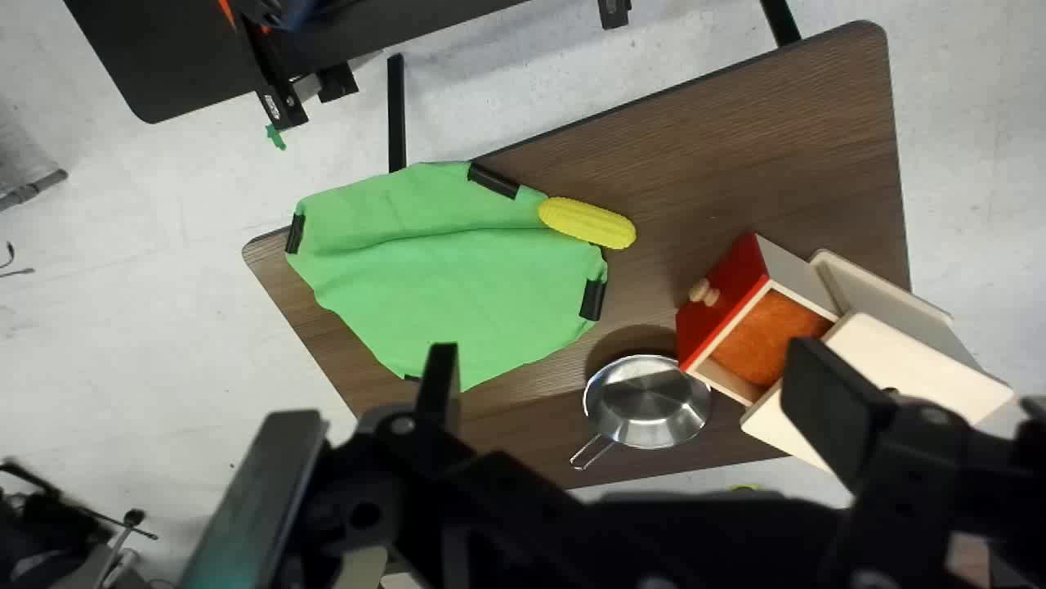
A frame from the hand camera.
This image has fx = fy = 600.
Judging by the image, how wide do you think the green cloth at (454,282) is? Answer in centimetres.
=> about 32.8 cm
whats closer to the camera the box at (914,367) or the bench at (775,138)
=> the box
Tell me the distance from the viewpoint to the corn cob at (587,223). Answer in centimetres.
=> about 55.3 cm
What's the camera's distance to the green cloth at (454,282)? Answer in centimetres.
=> about 63.2 cm
